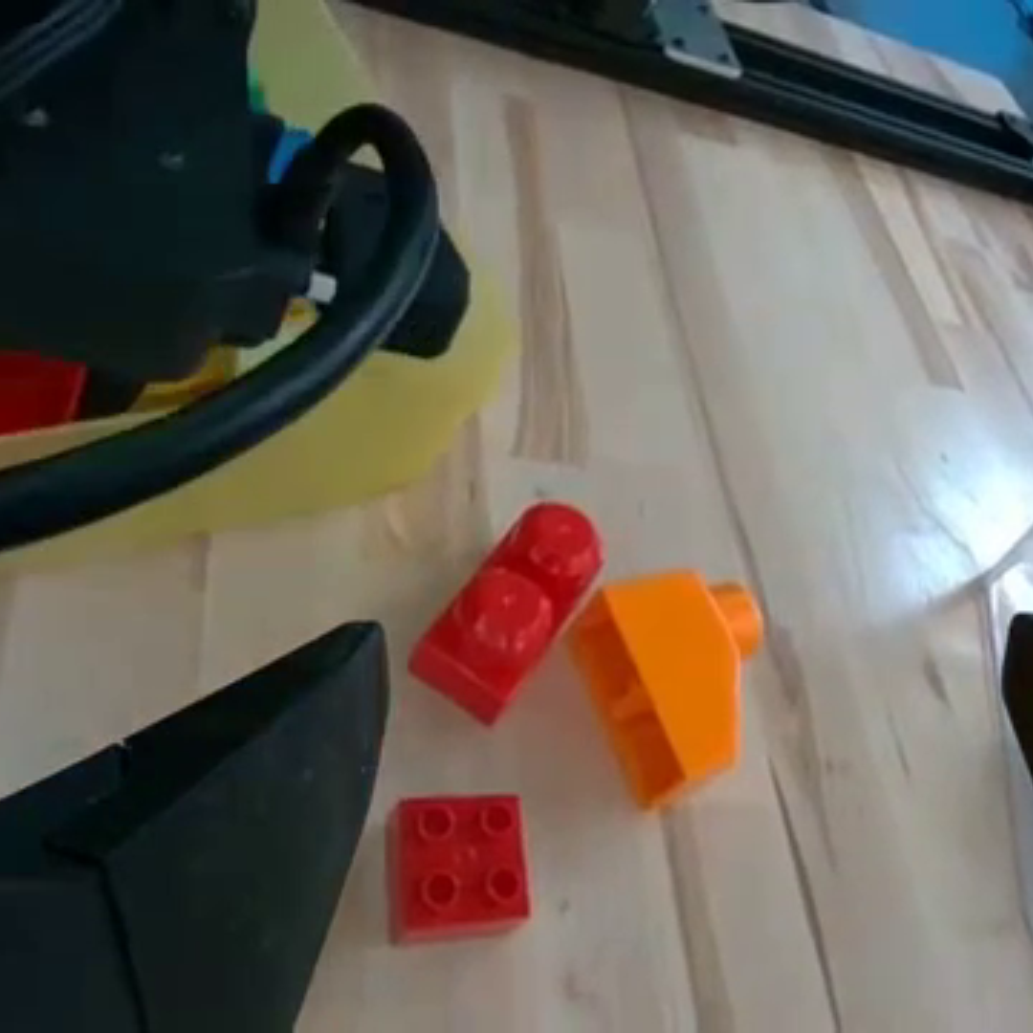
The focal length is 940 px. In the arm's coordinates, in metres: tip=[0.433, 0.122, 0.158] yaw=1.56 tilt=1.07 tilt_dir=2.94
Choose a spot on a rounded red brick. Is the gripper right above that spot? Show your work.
Rounded red brick: at (506, 609)
Going straight down, the gripper lands at: (455, 988)
Gap right in the picture ~ -0.003 m
Gap up in the picture ~ 0.088 m
Picture right, in the arm's axes = (cos(yaw), sin(yaw)) = (cos(1.56), sin(1.56)) = (0.011, 1.000)
Picture up, in the arm's axes = (-sin(yaw), cos(yaw)) = (-1.000, 0.011)
Move = gap right * picture right + gap up * picture up = -0.003 * (0.011, 1.000) + 0.088 * (-1.000, 0.011) = (-0.088, -0.002) m
Target = tip + move = (0.433, 0.122) + (-0.088, -0.002) = (0.345, 0.120) m
Length of the move = sqrt((-0.088)**2 + (-0.002)**2) = 0.088 m
Lined up (within 0.02 m)? 0.088 >= 0.02, so no
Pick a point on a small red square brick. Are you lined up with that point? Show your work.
Small red square brick: at (463, 859)
Going straight down, the gripper lands at: (455, 988)
Gap right in the picture ~ -0.004 m
Gap up in the picture ~ 0.025 m
Picture right, in the arm's axes = (cos(yaw), sin(yaw)) = (cos(1.56), sin(1.56)) = (0.011, 1.000)
Picture up, in the arm's axes = (-sin(yaw), cos(yaw)) = (-1.000, 0.011)
Move = gap right * picture right + gap up * picture up = -0.004 * (0.011, 1.000) + 0.025 * (-1.000, 0.011) = (-0.025, -0.004) m
Target = tip + move = (0.433, 0.122) + (-0.025, -0.004) = (0.408, 0.118) m
Length of the move = sqrt((-0.025)**2 + (-0.004)**2) = 0.025 m
Lined up (within 0.02 m)? 0.025 >= 0.02, so no
